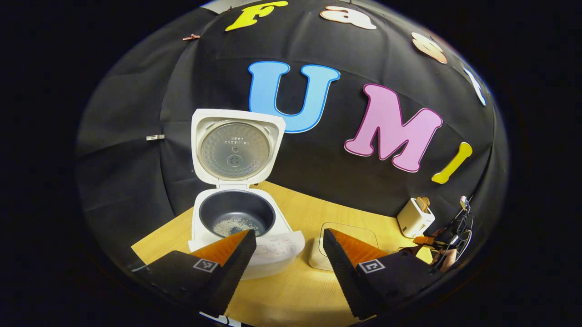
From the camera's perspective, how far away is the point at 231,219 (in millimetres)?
427

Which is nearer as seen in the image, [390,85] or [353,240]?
[353,240]

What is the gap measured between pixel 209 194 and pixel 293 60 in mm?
568

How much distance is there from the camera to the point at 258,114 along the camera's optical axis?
1.107 feet

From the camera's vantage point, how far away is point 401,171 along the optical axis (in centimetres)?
47.9

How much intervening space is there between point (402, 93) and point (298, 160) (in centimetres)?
51.3

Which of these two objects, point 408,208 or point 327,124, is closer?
point 327,124

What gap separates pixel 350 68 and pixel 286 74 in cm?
22.0

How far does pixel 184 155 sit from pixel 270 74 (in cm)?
62.4

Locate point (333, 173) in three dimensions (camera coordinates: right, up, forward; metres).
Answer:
(0.178, -0.030, 0.593)

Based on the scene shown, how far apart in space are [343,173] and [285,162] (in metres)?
0.25

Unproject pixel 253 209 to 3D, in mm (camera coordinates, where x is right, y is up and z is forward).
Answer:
(-121, -154, 445)

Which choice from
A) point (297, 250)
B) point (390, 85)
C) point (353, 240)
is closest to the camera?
point (353, 240)

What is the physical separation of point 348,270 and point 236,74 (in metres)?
0.68

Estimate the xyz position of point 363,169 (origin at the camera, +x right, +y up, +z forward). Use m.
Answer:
(0.294, -0.008, 0.533)

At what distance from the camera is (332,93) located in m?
0.41

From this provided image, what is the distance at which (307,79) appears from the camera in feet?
1.32

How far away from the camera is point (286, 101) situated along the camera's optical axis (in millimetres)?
469

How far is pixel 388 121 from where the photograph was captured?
39.0 cm

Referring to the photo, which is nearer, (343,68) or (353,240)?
(353,240)

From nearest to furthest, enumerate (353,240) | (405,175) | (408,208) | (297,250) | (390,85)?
1. (353,240)
2. (297,250)
3. (390,85)
4. (405,175)
5. (408,208)

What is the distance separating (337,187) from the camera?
2.068 feet

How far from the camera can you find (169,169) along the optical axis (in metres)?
0.59
